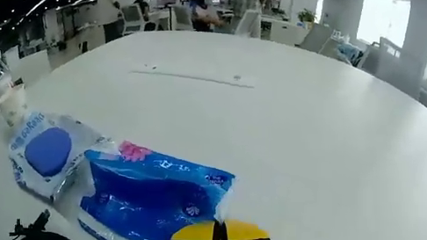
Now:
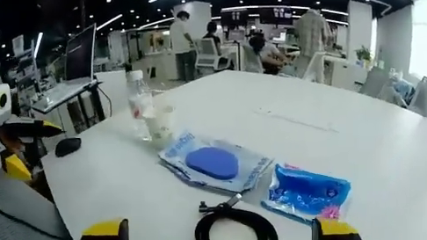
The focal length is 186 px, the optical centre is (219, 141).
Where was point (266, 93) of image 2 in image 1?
[166, 48]
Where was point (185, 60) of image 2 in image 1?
[114, 30]
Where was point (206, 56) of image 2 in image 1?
[133, 23]
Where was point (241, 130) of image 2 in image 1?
[104, 97]
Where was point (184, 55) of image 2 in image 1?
[113, 25]
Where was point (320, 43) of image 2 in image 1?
[257, 4]
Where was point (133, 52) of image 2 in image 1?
[68, 29]
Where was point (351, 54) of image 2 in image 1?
[293, 18]
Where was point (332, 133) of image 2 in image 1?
[240, 87]
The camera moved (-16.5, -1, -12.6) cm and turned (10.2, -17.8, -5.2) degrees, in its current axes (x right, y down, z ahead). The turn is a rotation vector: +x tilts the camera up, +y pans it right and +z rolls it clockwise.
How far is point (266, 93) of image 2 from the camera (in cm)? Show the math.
Match in image 1: (166, 48)
Lens distortion: too large to triangulate
Estimated depth: about 74.0 cm
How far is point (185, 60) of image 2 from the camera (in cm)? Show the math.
Match in image 1: (114, 30)
Lens distortion: too large to triangulate
Estimated depth: about 353.1 cm
